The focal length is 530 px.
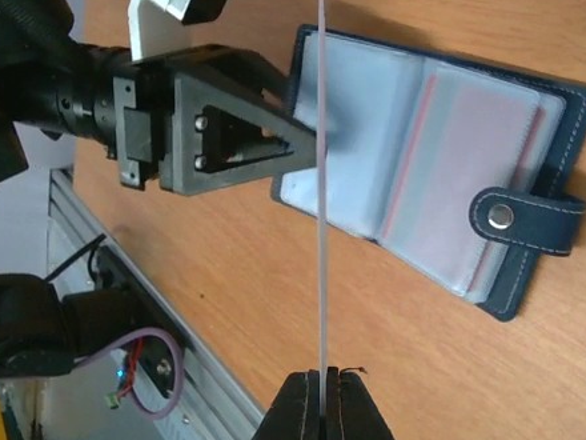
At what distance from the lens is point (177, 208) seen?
469 mm

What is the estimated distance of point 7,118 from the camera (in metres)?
0.314

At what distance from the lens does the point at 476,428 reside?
0.810 ft

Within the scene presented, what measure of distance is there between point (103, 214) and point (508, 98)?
1.681 ft

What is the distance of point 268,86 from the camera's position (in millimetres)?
304

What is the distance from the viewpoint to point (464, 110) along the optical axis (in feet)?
0.736

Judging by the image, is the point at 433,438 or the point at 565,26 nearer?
the point at 565,26

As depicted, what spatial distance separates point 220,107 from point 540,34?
0.478 ft

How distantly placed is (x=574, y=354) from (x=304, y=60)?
0.650 feet

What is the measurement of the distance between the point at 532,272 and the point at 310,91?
150 millimetres

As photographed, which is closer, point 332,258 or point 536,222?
point 536,222

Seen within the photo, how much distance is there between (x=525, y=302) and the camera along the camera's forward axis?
22.3 centimetres

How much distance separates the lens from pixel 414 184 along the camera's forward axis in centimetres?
24.8

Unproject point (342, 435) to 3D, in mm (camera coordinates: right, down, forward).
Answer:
(7, 28, 69)

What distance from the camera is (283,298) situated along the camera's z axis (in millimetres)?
358

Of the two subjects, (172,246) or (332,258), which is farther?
(172,246)

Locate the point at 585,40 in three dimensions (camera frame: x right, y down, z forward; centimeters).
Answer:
(11.3, -6.9, 19.4)

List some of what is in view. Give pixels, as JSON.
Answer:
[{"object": "thin credit card", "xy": [321, 163]}]
